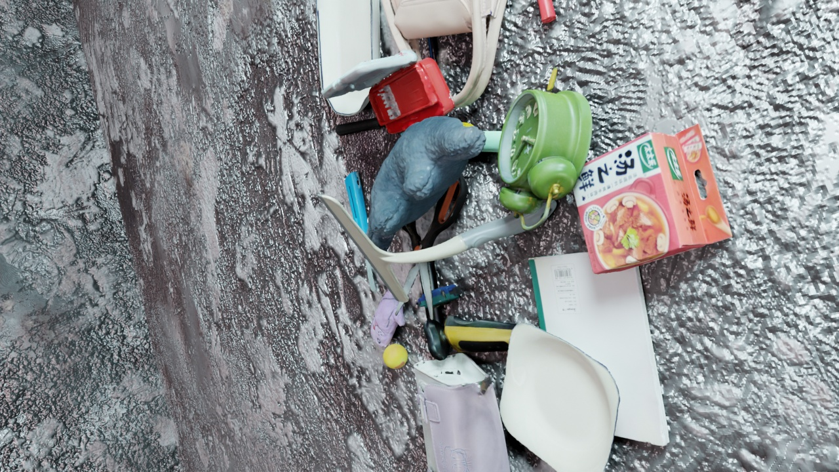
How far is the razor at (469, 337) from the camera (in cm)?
81.1
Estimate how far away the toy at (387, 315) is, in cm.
98.2
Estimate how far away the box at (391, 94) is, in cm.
80.2
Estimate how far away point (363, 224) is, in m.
1.018
